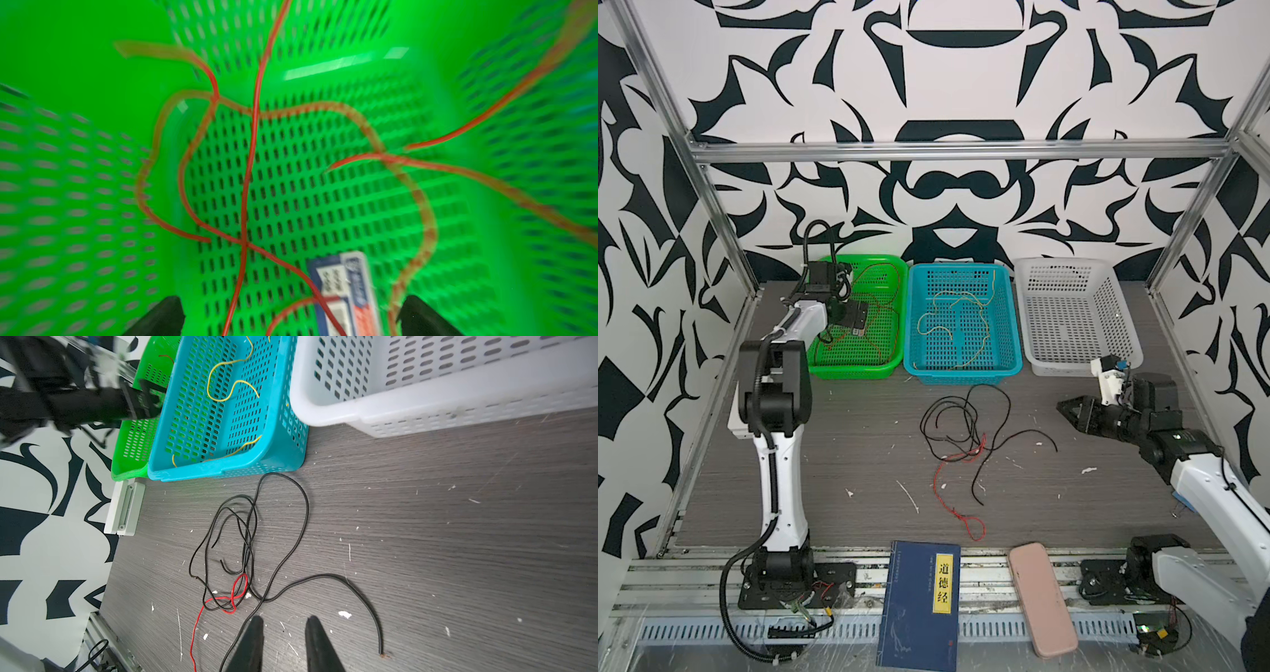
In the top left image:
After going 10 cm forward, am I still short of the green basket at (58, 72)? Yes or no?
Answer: no
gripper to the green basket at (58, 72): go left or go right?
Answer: Should be left.
